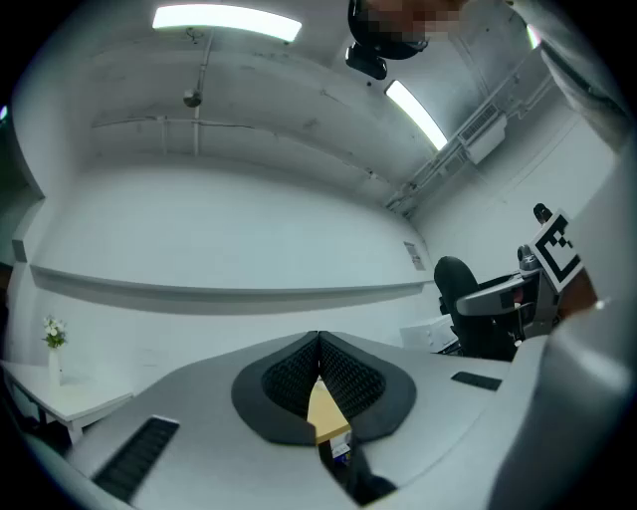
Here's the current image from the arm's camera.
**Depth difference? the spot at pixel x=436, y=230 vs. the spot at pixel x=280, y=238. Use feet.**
About 4.3 ft

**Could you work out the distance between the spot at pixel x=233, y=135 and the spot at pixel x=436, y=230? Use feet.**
About 12.3 ft

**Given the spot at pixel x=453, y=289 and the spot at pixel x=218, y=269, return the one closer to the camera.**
The spot at pixel x=453, y=289

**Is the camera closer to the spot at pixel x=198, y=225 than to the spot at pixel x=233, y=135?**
Yes

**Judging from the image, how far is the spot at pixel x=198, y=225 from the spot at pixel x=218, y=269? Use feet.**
About 1.4 ft

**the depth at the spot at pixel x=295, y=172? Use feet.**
About 6.2 ft

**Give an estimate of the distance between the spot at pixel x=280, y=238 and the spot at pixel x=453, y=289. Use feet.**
About 4.2 ft

